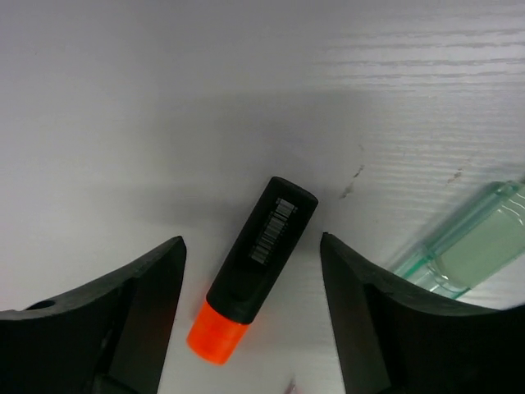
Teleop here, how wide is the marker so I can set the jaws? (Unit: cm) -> about 2.6 centimeters
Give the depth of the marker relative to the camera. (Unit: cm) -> about 14.9 centimeters
